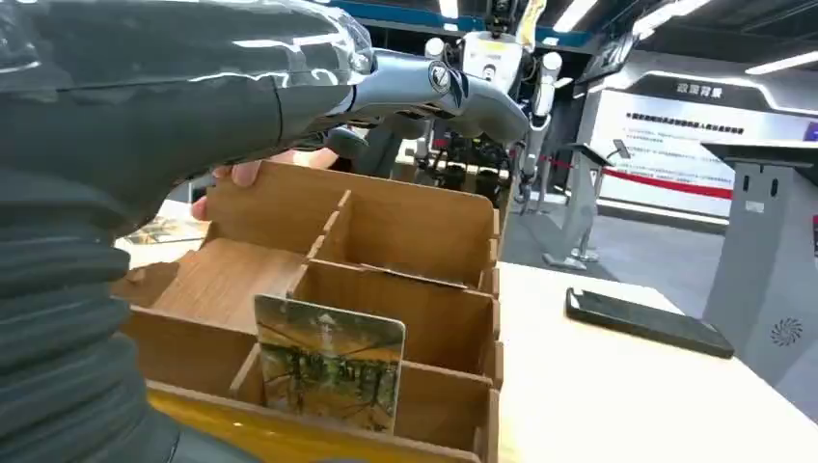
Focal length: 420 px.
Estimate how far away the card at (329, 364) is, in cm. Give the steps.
Physical size ≈ 4.3 cm
Endpoints: (261, 351), (399, 378)
Size in pixels = √((399 - 261)² + (378 - 351)²) = 141 px
Depth = focal length × physical size / size in pixels = 420 × 4.3 / 141 = 12.8 cm
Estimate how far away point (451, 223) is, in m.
0.249
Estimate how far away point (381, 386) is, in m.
0.124
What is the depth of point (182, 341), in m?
0.144
